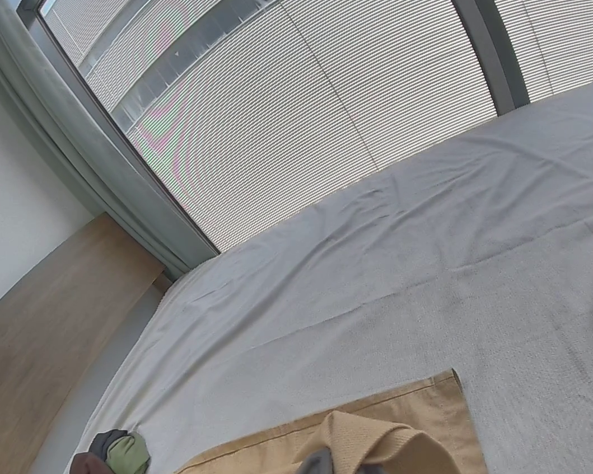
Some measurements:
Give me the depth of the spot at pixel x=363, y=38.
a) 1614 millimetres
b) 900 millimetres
b
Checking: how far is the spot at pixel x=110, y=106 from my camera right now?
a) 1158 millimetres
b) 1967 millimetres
a
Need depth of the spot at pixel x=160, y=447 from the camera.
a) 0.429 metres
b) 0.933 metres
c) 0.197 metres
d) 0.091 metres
a
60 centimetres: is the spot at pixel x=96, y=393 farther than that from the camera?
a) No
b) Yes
b
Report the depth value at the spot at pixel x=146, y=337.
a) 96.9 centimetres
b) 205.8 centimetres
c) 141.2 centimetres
a
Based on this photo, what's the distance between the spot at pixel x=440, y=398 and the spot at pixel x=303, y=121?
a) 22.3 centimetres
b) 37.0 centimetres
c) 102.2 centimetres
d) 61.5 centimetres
c
